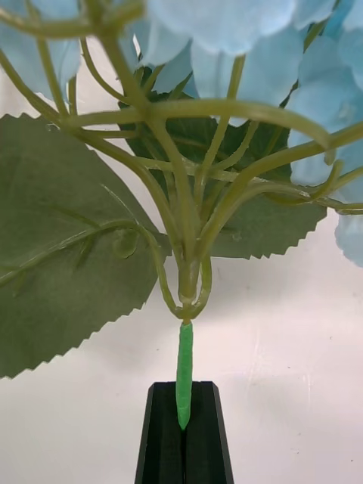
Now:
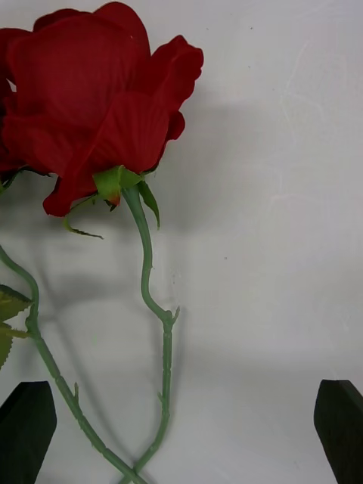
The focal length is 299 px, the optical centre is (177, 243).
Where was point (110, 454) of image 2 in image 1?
out of view
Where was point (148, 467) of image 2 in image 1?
out of view
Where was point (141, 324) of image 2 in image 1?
out of view
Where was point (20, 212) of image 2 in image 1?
out of view
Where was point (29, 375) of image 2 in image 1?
out of view
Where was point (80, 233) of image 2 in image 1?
out of view
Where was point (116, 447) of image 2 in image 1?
out of view
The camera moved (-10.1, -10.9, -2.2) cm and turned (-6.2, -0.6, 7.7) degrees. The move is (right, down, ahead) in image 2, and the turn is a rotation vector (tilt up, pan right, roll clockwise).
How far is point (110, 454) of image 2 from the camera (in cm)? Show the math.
Same point in image 1: out of view, so can't triangulate
Depth ≈ 21.3 cm
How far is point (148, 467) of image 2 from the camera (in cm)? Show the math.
Same point in image 1: out of view, so can't triangulate
Depth ≈ 21.4 cm
